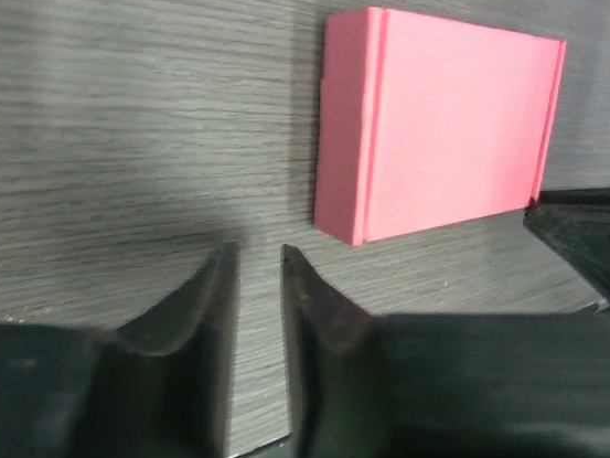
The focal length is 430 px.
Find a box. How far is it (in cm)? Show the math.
Position in the image: (437, 105)
Endpoints: (418, 231), (448, 20)
Apparent size = √((448 - 418)² + (231 - 20)²) = 213 px
True size ≈ 8.0 cm
Distance = focal length · true size / apparent size = 430 · 8.0 / 213 = 16.2 cm
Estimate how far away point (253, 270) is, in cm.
16.7
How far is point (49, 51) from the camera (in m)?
0.115
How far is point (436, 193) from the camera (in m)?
0.176
